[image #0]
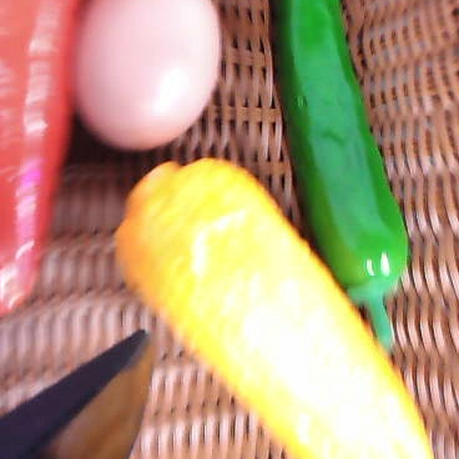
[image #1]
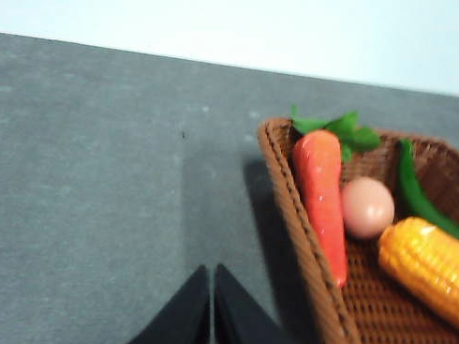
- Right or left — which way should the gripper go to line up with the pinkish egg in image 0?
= left
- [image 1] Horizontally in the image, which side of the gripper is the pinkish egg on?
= right
